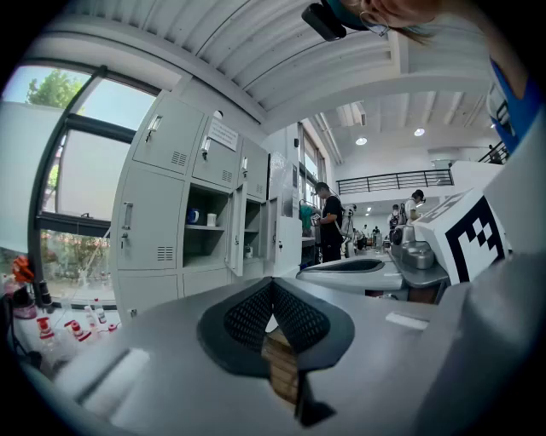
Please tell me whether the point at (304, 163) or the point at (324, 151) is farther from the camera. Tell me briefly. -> It's the point at (324, 151).
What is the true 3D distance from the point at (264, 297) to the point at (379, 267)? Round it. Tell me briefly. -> About 0.1 m.
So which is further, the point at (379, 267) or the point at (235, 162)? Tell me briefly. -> The point at (235, 162) is more distant.
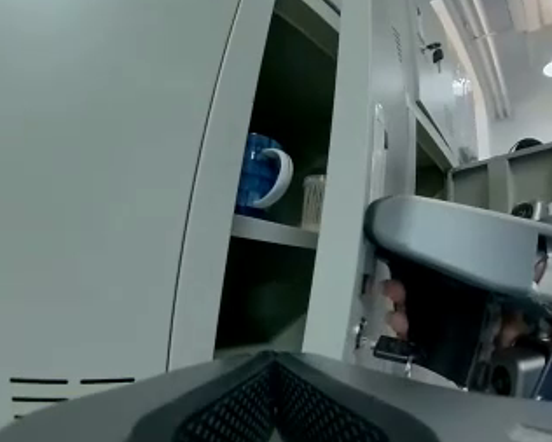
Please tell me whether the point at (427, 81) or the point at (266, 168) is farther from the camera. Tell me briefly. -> It's the point at (427, 81).
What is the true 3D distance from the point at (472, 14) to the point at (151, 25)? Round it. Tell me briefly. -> About 5.2 m.
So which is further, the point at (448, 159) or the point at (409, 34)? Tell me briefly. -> The point at (448, 159) is more distant.
